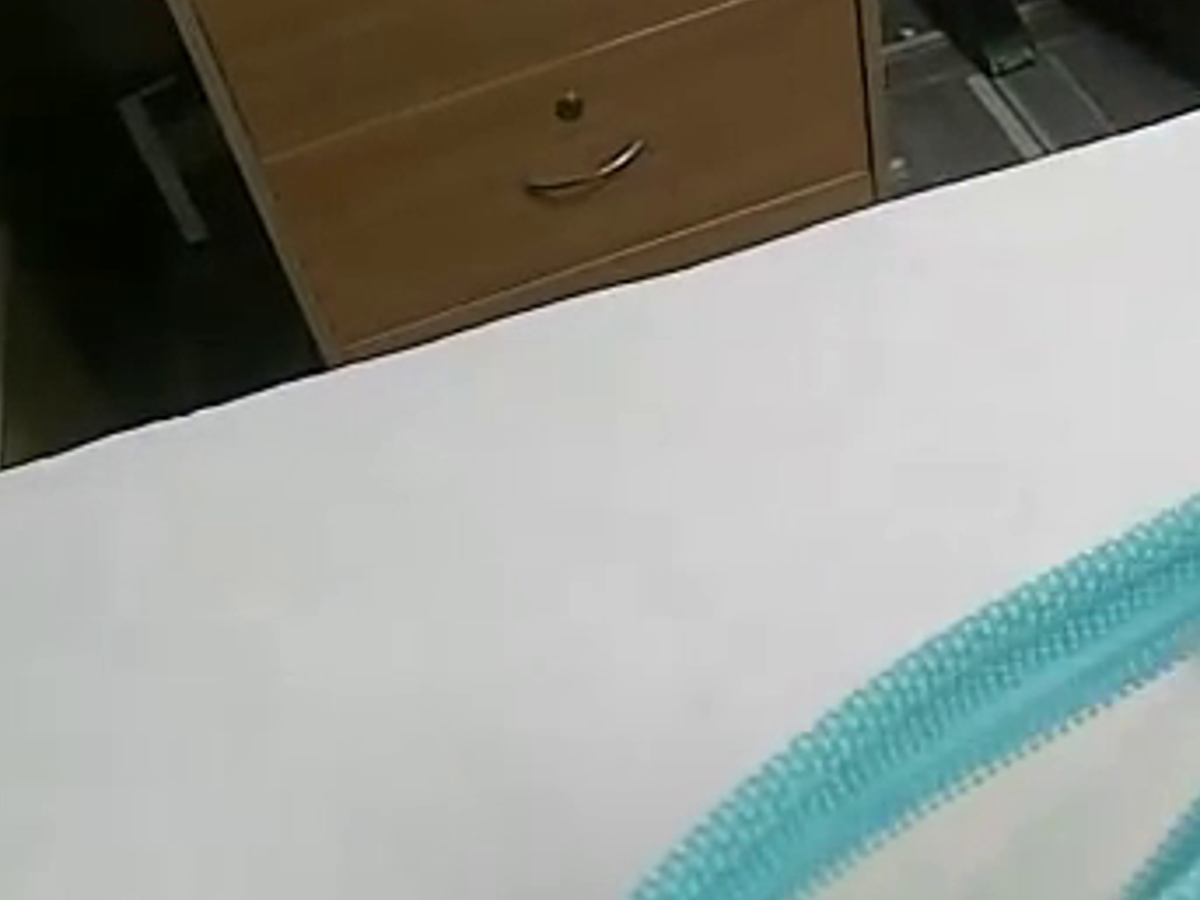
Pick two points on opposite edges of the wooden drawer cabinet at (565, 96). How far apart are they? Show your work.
Actual size: about 68.5 cm
Endpoints: (211, 96), (876, 96)
Size in the image = 876 - 211 = 665 px
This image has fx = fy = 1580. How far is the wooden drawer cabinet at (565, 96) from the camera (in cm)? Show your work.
Distance = focal length * actual size / size in the image = 1580 * 68.5 / 665 = 162.8 cm
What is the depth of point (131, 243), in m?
2.632
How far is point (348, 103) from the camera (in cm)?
156.1
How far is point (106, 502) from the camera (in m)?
0.635
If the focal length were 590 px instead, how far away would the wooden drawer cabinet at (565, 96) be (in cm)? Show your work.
Distance = focal length * actual size / size in the image = 590 * 68.5 / 665 = 60.8 cm
